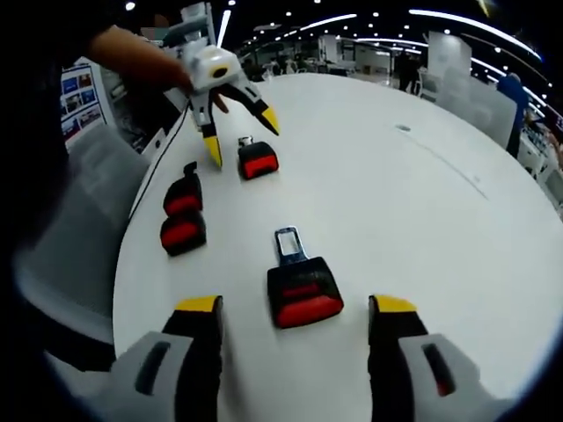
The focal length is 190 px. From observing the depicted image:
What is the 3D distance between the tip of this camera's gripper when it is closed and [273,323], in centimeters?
2.9

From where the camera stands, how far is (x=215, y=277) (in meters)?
0.159

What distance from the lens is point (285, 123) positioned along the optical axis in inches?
15.59

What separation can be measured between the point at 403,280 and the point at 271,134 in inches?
13.64

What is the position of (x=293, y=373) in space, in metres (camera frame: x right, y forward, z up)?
(0.003, 0.098, -0.115)

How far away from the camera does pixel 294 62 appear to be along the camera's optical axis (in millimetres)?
4199

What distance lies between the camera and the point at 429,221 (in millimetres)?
170

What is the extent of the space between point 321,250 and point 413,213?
0.122 metres

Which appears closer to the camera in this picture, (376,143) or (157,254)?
(157,254)

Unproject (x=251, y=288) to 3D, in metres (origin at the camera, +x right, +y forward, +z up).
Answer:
(-0.032, 0.149, -0.064)

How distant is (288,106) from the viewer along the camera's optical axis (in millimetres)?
504

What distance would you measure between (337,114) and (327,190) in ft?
1.019

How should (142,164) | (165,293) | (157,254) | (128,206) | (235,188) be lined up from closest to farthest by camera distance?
1. (165,293)
2. (157,254)
3. (235,188)
4. (128,206)
5. (142,164)

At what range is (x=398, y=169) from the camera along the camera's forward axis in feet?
0.787

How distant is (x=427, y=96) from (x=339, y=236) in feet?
9.952

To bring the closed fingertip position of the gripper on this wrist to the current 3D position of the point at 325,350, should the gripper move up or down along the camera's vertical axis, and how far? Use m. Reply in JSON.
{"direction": "down", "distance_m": 0.038}

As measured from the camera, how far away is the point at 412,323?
0.211 ft

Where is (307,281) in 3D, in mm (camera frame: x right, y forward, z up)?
(13, 117, -45)

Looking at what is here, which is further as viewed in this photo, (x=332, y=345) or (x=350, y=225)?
(x=350, y=225)

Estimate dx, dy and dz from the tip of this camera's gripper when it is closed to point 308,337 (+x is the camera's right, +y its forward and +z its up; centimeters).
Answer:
(1.1, -0.8, -3.0)

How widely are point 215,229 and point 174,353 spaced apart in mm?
164

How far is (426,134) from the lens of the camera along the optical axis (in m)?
0.330

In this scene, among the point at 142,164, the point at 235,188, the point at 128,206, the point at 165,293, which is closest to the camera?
the point at 165,293

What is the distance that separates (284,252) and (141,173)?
0.434 m

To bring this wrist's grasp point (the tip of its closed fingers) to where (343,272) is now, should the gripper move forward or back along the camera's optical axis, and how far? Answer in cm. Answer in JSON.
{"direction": "forward", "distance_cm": 2.5}

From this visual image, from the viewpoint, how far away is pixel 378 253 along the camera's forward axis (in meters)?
0.157

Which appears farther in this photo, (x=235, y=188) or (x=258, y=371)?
(x=235, y=188)
